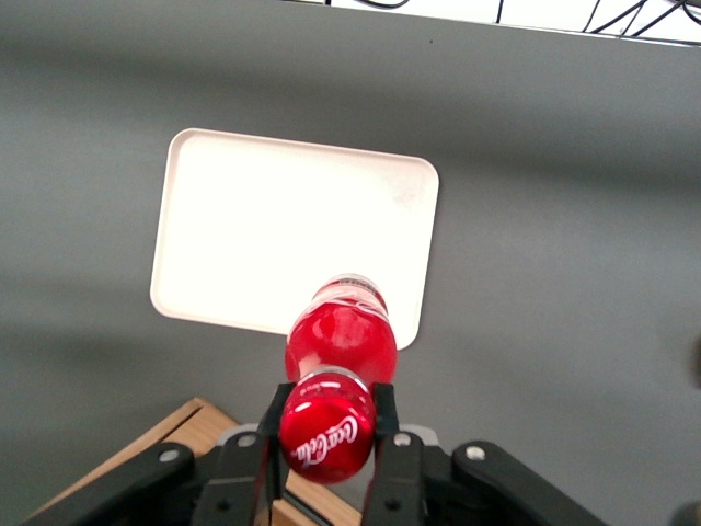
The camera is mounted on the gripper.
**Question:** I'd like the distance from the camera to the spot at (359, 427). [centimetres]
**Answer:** approx. 11.5 centimetres

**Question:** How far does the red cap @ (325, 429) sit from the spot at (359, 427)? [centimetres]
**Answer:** approx. 0.9 centimetres

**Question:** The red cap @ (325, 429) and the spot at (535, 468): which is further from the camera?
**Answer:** the spot at (535, 468)

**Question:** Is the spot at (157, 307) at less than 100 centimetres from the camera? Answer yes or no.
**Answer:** yes

